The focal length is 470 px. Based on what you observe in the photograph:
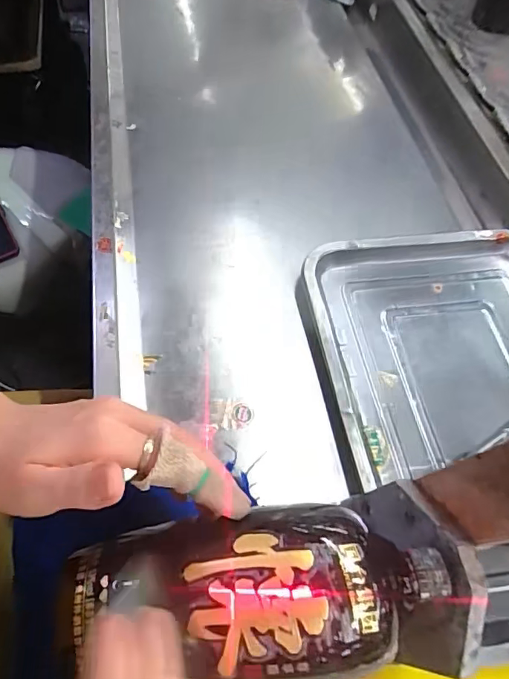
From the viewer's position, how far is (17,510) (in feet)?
0.766

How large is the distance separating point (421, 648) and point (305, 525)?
0.329 ft

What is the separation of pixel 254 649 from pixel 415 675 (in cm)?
17.4

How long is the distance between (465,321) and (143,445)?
36.9cm

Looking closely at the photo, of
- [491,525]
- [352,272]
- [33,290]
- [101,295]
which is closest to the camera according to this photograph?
[491,525]

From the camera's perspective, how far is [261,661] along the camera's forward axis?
23.3cm

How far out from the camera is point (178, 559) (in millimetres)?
249

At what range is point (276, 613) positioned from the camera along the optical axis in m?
0.233

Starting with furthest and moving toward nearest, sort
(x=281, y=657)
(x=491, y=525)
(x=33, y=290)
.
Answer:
(x=33, y=290)
(x=491, y=525)
(x=281, y=657)

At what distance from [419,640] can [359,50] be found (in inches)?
37.42

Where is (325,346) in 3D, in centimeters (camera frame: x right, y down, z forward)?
(6.1, 0.4, 44.2)

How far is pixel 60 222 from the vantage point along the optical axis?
2.521 feet

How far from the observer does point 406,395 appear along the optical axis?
17.84 inches

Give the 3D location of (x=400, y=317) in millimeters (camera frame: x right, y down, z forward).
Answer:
(139, -25, 488)

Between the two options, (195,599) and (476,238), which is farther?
(476,238)

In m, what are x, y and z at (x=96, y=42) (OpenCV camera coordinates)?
(-0.289, -0.545, 0.780)

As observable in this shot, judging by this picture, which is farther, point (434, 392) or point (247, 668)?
point (434, 392)

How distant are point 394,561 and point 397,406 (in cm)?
18.7

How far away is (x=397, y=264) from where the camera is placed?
1.657ft

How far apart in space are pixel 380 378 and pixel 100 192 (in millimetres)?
353

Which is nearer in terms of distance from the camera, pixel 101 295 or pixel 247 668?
pixel 247 668

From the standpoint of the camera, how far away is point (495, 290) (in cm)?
52.4

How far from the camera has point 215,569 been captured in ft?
0.795
